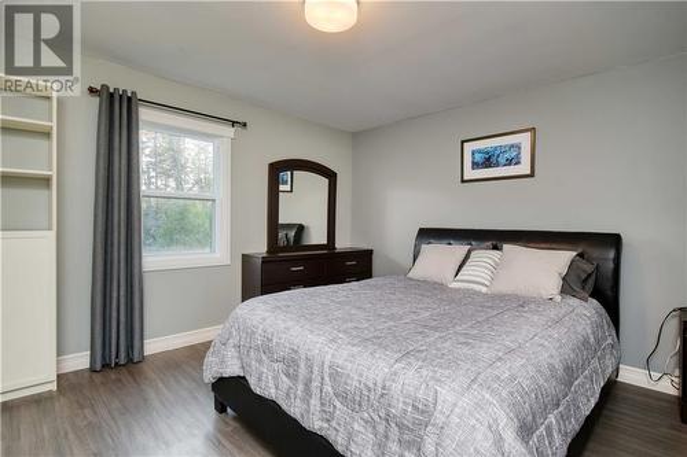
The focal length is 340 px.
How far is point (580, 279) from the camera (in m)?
2.494
